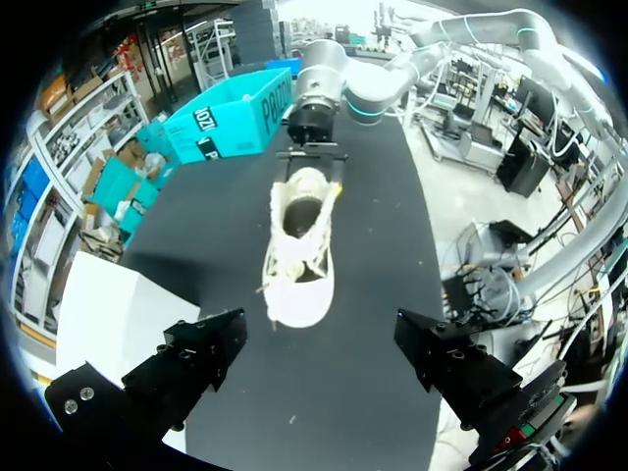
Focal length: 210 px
pixel (299,209) minus the shoe at (299,245) depth = 4.7 centimeters
pixel (370,237)/pixel (441,151) farther from lens = pixel (441,151)
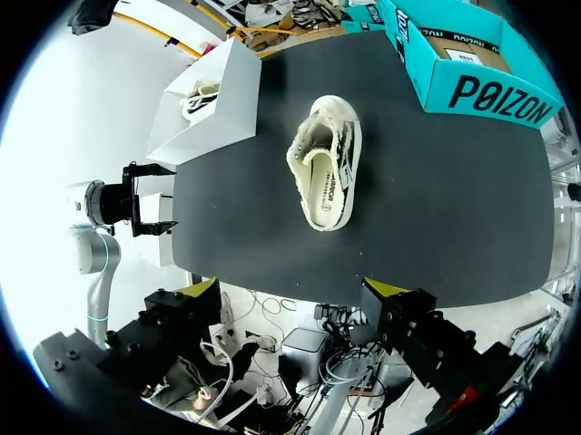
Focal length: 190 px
pixel (287,327) minus the shoebox at (213,126) depth = 84.8 centimeters
pixel (318,331)/pixel (241,120) farther from lens = pixel (318,331)
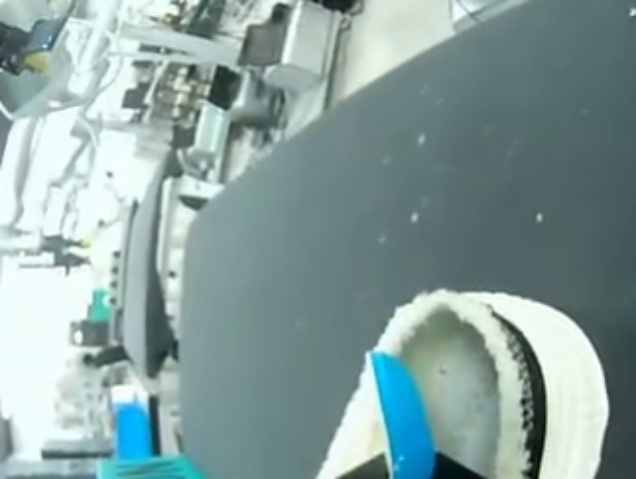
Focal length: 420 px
pixel (93,288) minus the shoe at (526,389) depth = 451.0 centimeters
the blue insole at (398,458)/pixel (132,393) farther from lens = pixel (132,393)
